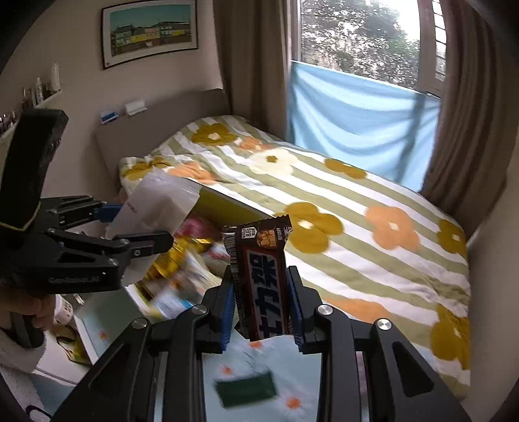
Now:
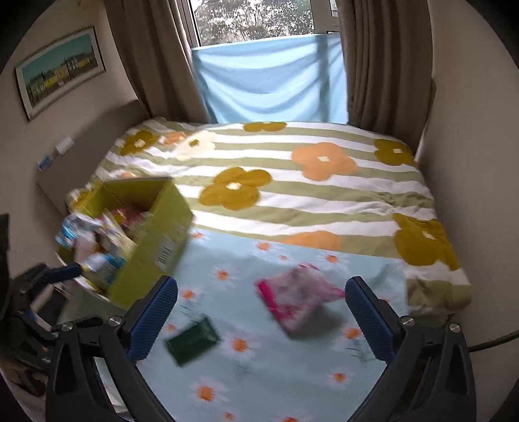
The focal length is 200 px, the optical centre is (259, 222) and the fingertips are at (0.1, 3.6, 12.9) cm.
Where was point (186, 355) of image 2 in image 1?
[235, 400]
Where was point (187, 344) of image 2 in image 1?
[240, 393]
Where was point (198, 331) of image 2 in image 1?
[257, 384]
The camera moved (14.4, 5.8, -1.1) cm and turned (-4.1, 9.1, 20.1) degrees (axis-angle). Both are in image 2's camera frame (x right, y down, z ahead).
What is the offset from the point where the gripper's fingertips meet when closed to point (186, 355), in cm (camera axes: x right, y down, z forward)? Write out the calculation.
In image 1: (235, 400)
Lens distortion: too large to triangulate
Depth ≈ 25.6 cm
Right of the camera ≈ -12.0 cm
Down from the camera ≈ 21.8 cm
From the fingertips = (right, down, depth) - fingertips = (-12.0, 21.8, 25.6) - (0.1, 3.6, 12.9) = (-12.1, 18.2, 12.7) cm
Is that point where the fingertips would close? no
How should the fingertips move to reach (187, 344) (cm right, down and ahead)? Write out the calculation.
In image 1: (240, 393)
Lens distortion: too large to triangulate
Depth ≈ 26.5 cm
Right of the camera ≈ -11.9 cm
Down from the camera ≈ 20.0 cm
From the fingertips = (right, down, depth) - fingertips = (-11.9, 20.0, 26.5) - (0.1, 3.6, 12.9) = (-12.0, 16.4, 13.6) cm
Is that point where the fingertips would close? no
